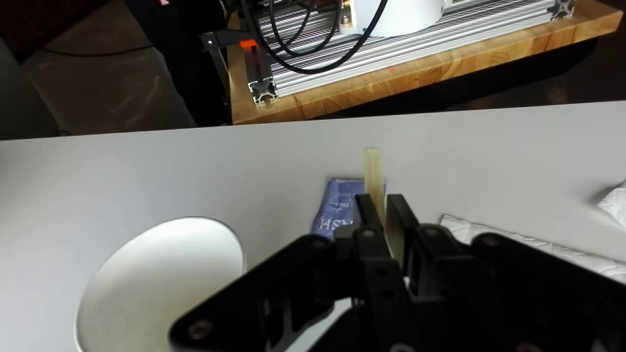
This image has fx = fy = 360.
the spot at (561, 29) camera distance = 0.535 meters
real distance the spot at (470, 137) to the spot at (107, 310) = 0.354 meters
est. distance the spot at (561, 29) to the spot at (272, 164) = 0.481 meters
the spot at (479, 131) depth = 0.387 meters
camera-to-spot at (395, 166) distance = 0.372 meters
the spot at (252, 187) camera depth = 0.391 meters
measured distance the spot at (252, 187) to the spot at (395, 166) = 0.155 meters
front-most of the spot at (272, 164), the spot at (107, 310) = the spot at (107, 310)
